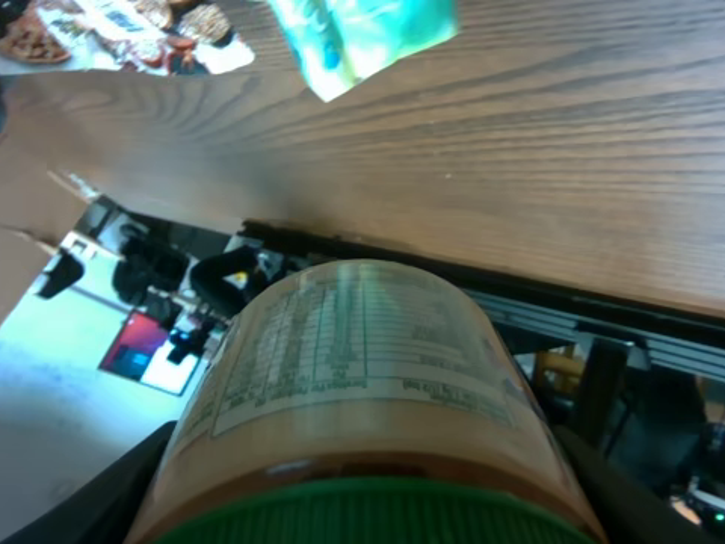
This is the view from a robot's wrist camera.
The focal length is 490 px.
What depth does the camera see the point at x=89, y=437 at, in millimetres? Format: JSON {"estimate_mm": 4103}
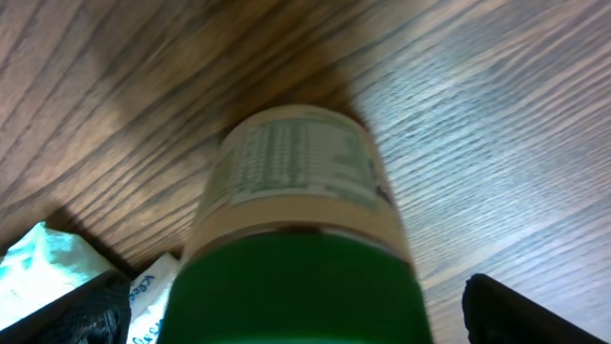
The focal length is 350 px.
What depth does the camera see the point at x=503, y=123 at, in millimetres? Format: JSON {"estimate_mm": 132}
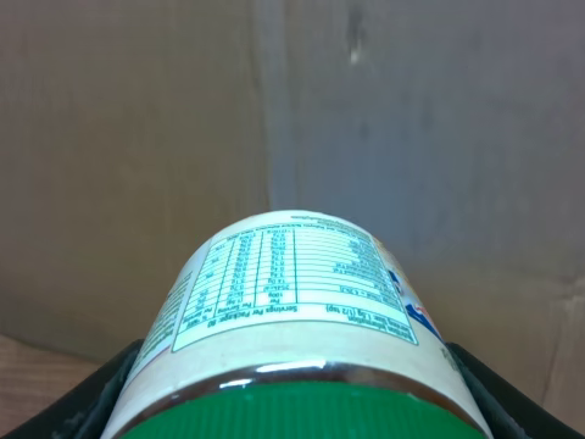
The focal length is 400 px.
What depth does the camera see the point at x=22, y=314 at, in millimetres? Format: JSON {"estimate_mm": 334}
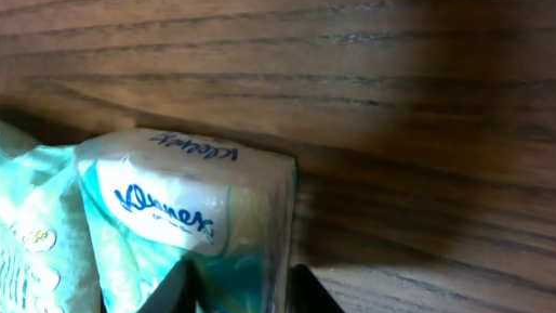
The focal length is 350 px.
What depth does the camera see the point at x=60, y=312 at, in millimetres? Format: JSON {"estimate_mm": 118}
